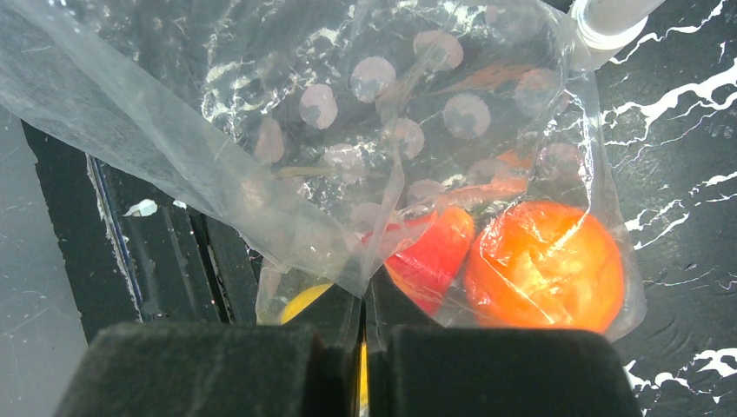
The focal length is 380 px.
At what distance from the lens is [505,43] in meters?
0.22

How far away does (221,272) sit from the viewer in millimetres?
279

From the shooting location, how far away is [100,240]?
0.29 m

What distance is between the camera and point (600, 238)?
177 millimetres

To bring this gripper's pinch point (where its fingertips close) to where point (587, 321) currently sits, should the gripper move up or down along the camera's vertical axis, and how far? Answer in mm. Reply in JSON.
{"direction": "down", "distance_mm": 32}

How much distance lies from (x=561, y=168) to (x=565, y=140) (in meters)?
0.02

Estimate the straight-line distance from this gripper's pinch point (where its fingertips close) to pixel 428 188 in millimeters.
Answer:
96

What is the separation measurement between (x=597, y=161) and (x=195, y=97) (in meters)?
0.27

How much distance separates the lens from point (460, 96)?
0.23m

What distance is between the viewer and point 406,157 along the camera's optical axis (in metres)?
0.24

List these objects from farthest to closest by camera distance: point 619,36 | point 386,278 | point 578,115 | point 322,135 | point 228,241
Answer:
point 228,241 → point 322,135 → point 578,115 → point 619,36 → point 386,278

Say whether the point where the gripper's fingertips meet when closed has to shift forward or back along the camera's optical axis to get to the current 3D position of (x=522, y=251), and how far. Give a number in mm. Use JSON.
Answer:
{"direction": "forward", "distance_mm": 29}

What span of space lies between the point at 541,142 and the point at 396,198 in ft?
0.30

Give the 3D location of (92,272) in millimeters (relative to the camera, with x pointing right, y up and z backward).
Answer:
(-219, -47, -295)

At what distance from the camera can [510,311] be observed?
180 mm

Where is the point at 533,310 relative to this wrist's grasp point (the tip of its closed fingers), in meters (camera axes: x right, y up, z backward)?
(0.079, -0.027, -0.026)

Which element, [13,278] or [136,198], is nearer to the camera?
[136,198]

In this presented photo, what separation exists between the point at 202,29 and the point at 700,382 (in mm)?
389

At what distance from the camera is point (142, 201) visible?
0.29 meters

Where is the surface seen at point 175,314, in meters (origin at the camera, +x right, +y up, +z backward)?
(-0.148, -0.078, -0.285)

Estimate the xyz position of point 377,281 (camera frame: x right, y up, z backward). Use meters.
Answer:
(0.003, -0.020, -0.112)

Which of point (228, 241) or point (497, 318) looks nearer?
point (497, 318)

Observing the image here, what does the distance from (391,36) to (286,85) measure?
78 mm

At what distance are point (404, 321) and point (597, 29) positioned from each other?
0.17m

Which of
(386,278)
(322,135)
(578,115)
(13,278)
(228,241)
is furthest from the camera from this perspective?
(13,278)

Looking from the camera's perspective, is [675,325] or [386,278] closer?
[386,278]

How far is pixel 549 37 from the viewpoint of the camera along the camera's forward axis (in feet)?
0.69
